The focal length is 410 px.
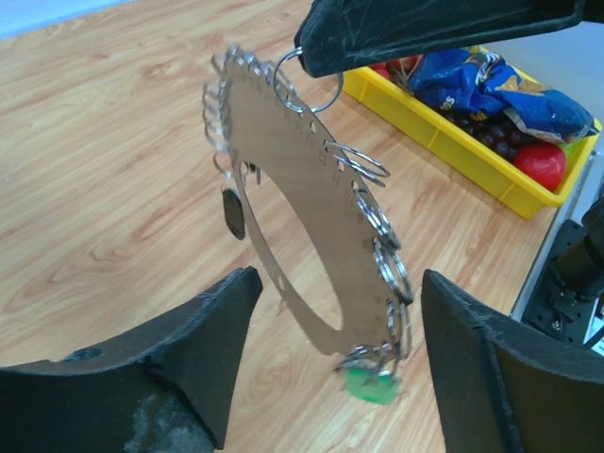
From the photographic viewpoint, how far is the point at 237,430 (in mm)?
339

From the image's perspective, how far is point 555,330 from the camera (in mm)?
437

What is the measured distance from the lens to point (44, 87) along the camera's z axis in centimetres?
51.8

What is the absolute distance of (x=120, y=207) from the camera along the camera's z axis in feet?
1.447

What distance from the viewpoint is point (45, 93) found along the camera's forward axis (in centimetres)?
51.2

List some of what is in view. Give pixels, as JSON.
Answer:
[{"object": "keyring", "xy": [282, 142]}]

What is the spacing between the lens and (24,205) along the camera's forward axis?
424 mm

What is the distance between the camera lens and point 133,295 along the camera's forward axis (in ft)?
1.281

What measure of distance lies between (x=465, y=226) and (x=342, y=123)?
0.737 feet

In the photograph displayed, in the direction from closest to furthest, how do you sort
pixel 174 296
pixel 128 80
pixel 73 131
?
pixel 174 296 → pixel 73 131 → pixel 128 80

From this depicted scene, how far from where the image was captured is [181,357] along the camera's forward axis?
83 mm

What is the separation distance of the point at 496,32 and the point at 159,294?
14.11 inches

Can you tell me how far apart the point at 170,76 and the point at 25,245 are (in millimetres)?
290

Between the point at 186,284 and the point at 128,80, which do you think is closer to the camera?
the point at 186,284

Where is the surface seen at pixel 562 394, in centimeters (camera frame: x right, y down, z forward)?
(3.7, 2.4, 5.4)

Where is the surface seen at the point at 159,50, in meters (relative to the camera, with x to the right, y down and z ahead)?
(-0.200, -0.250, 0.598)

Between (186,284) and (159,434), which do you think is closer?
(159,434)

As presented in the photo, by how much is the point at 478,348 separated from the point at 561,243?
524 millimetres
